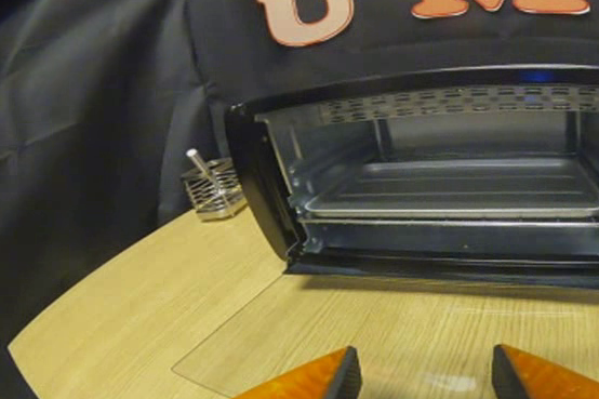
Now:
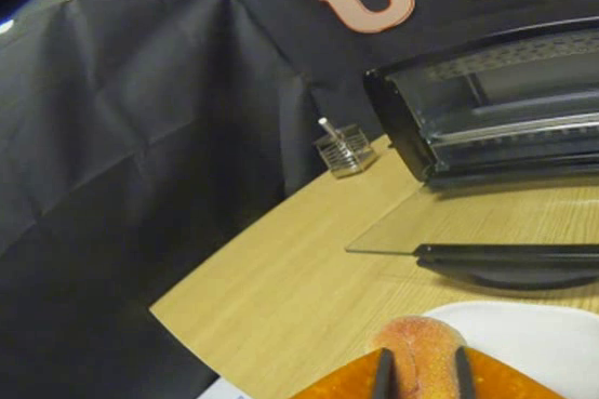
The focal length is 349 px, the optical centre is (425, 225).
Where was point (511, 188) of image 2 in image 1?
[397, 285]
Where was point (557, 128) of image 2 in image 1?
[476, 222]
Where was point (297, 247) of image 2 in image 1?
[144, 310]
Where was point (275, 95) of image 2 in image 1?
[173, 104]
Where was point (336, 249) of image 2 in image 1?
[180, 328]
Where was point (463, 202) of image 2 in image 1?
[332, 297]
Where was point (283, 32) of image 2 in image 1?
[201, 35]
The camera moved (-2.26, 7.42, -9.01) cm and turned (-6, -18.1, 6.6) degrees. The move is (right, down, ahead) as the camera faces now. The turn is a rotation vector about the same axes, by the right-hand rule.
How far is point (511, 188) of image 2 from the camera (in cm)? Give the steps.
Same point in image 1: (397, 285)
Lens distortion: too large to triangulate
Estimated depth ~ 38.7 cm
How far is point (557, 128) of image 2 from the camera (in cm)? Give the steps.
Same point in image 1: (476, 222)
Lens distortion: too large to triangulate
Estimated depth ~ 33.0 cm
